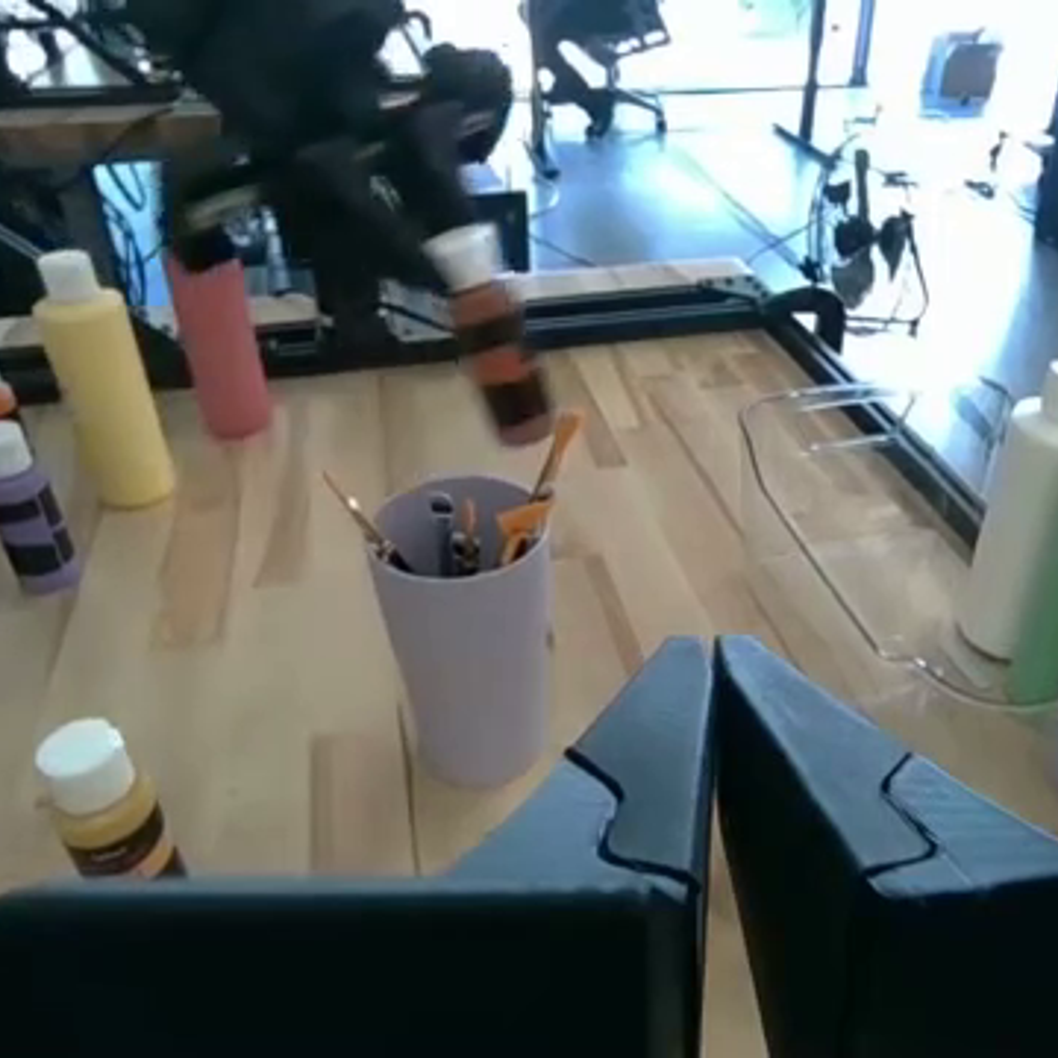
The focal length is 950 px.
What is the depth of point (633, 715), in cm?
8.2
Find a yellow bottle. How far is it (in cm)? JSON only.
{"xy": [86, 324], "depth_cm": 55.8}
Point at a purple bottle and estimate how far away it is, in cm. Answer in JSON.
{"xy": [13, 483], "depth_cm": 51.1}
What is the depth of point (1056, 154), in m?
3.307
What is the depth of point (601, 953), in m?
0.034
